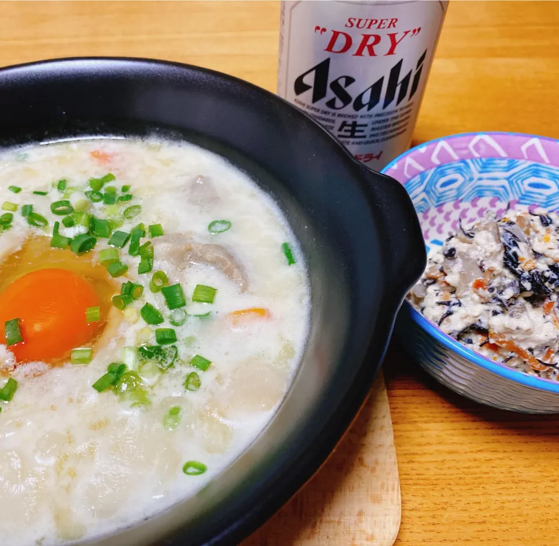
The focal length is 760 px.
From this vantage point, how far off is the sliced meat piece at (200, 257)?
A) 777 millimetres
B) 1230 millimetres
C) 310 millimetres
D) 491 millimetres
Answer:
C) 310 millimetres
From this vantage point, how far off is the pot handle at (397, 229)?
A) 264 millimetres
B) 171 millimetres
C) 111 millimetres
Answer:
A) 264 millimetres
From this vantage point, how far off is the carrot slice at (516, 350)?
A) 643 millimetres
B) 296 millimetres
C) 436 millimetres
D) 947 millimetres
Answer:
B) 296 millimetres
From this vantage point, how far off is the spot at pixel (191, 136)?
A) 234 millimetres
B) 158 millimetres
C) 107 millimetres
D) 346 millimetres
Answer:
D) 346 millimetres
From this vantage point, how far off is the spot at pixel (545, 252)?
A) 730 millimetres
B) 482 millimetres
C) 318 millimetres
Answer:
C) 318 millimetres
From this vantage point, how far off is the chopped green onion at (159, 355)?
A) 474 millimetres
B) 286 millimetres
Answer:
B) 286 millimetres
